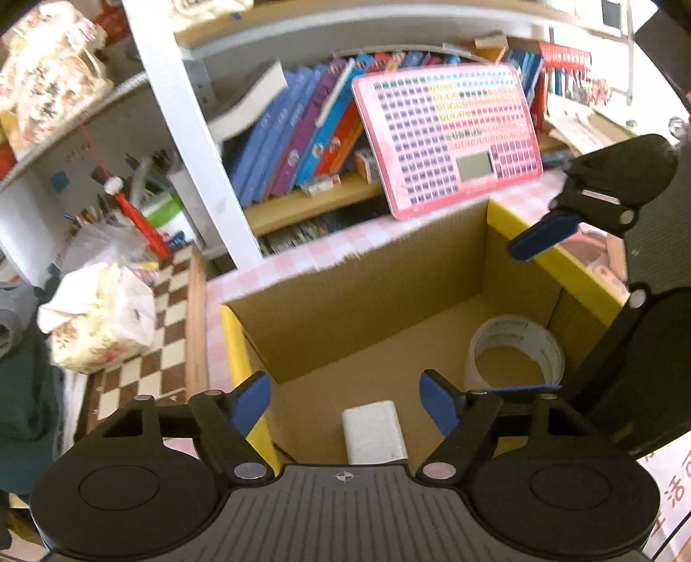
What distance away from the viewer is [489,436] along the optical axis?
0.247 feet

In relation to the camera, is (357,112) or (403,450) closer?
(403,450)

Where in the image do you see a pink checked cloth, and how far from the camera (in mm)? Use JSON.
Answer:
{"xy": [302, 255], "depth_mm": 439}

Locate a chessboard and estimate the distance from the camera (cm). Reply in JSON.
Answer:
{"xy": [164, 337], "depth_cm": 31.0}

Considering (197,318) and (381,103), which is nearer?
(197,318)

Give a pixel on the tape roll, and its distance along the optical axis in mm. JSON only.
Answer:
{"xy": [513, 354], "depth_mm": 271}

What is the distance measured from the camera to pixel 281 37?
45.7 cm

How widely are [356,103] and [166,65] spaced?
25.6 cm

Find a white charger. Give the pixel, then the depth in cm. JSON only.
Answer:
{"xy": [374, 431], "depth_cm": 22.7}

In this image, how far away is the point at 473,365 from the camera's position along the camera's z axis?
0.758 feet

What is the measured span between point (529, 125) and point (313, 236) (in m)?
0.440

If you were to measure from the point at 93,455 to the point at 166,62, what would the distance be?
0.375m

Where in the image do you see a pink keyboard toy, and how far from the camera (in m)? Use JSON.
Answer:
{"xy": [449, 138], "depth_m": 0.426}

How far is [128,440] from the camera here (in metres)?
0.061

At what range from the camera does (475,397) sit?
0.097 m

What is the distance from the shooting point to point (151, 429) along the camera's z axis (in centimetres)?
6.9

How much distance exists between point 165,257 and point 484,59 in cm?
62.1

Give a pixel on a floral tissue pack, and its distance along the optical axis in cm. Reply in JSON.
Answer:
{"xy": [97, 320], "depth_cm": 25.7}

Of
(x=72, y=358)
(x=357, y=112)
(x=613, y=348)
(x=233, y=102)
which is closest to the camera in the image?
(x=613, y=348)

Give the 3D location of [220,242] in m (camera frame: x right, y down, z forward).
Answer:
(-0.202, -0.090, 0.487)

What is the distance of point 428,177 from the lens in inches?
17.25

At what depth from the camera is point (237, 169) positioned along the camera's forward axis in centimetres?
44.2

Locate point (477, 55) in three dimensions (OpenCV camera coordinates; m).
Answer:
(0.248, -0.461, 0.443)
